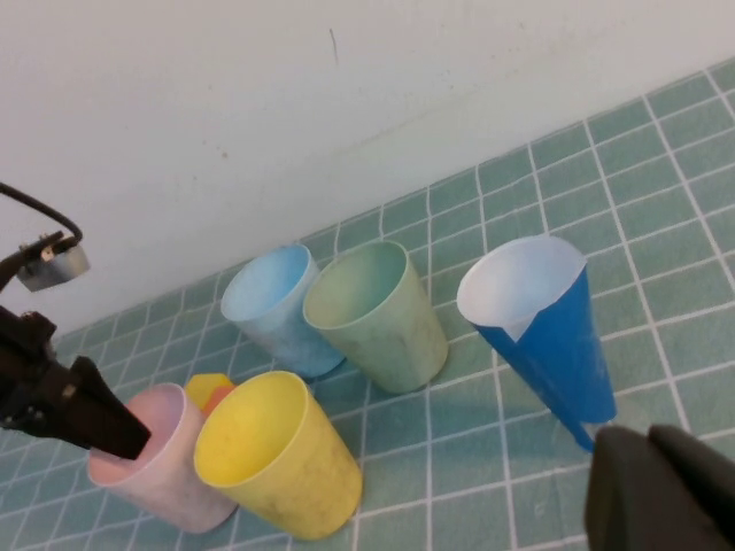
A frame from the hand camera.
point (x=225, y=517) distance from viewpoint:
47.8 cm
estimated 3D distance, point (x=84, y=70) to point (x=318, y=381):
34.1 cm
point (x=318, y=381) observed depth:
54.2 cm
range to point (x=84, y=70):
60.8 cm
